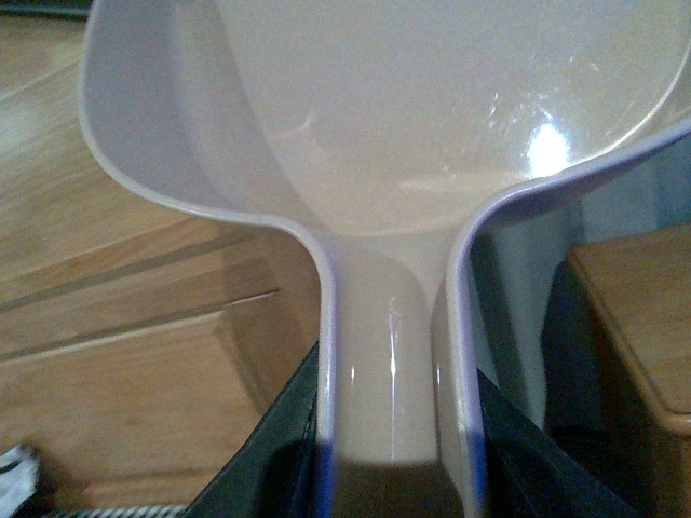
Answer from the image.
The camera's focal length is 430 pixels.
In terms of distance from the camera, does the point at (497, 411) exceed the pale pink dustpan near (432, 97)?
Nope.
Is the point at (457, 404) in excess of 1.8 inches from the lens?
Yep.
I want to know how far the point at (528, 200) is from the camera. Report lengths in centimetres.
8.6 centimetres.
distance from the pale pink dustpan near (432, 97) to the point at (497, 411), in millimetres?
136 millimetres.
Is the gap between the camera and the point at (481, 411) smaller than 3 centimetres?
Nope.
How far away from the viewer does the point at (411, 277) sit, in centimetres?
9.4 centimetres.
